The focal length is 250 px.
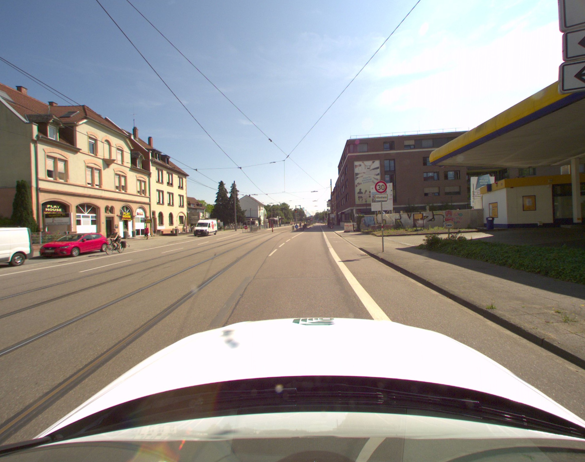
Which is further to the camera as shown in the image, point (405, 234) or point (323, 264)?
point (405, 234)

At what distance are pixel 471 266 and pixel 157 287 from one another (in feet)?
28.6

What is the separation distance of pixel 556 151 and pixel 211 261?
19.8m

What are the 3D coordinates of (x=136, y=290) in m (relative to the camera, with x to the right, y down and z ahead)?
(-3.89, 1.46, 6.73)

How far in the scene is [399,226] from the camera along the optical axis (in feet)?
91.8

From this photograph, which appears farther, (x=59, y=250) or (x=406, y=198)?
(x=406, y=198)

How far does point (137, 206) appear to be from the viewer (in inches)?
1406

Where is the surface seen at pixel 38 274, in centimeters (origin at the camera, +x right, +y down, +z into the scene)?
(-950, 161, 1029)

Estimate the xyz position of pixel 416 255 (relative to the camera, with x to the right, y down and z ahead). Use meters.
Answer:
(4.97, 0.97, 9.84)

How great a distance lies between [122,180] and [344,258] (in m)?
33.2

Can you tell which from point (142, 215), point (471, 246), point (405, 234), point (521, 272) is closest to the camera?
point (521, 272)

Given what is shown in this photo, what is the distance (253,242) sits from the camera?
21.2 m

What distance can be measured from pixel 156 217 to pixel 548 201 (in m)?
45.1

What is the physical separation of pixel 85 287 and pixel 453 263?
10.8 metres

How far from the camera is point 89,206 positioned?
28.5 m

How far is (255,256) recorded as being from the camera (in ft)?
39.3

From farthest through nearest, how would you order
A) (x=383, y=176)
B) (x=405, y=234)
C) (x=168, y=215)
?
(x=383, y=176) → (x=168, y=215) → (x=405, y=234)

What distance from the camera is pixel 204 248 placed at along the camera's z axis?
17.8m

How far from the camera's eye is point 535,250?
22.9 ft

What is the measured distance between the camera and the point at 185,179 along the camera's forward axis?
166 feet

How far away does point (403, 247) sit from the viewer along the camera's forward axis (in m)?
13.8

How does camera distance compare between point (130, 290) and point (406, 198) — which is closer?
point (130, 290)

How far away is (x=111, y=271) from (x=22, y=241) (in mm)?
8346
